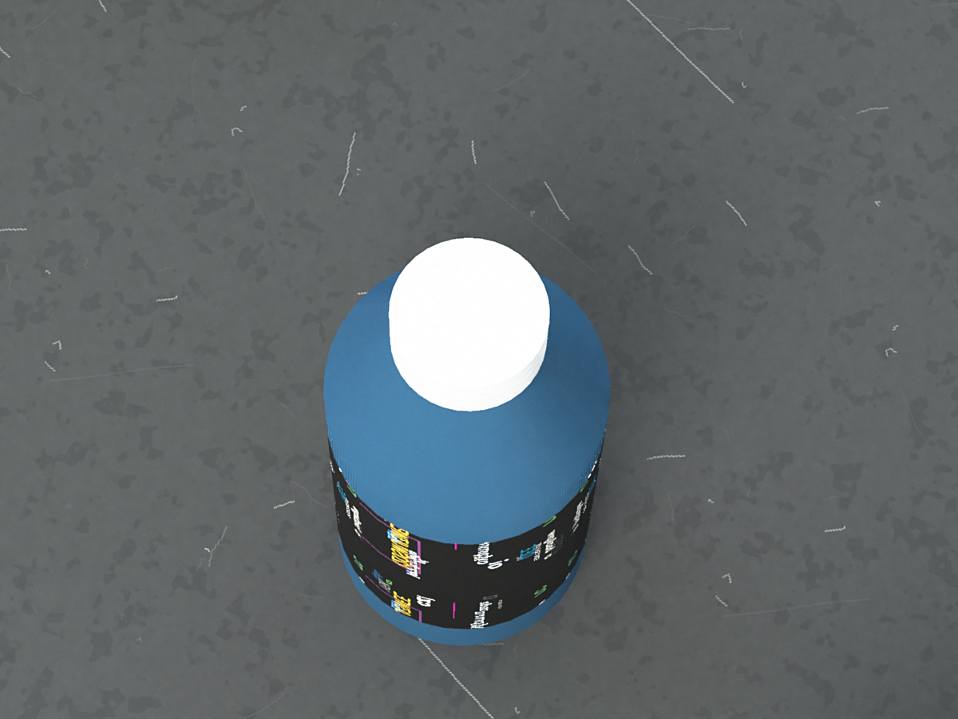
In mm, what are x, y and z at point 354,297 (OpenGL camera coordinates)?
(-30, 15, -669)

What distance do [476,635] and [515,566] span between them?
5.1 centimetres

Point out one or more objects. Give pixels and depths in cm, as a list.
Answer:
- bottle [465,442]: 53.8 cm

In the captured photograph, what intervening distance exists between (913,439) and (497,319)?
6.73 inches

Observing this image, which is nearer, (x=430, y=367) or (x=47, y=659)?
(x=430, y=367)

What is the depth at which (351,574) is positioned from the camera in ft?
2.10

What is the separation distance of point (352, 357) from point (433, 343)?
3.6 cm

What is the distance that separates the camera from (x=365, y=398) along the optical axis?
21.52 inches

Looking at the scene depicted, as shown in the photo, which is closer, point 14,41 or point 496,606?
point 496,606

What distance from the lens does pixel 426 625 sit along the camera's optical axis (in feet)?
2.06

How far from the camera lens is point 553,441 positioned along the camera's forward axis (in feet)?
1.79

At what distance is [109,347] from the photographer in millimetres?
664

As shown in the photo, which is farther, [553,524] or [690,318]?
[690,318]

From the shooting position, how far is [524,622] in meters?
0.64

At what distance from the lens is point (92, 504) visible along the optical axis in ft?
2.13

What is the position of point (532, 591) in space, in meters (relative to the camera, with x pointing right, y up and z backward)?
(0.012, -0.051, -0.612)

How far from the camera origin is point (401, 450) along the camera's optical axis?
54.4 centimetres
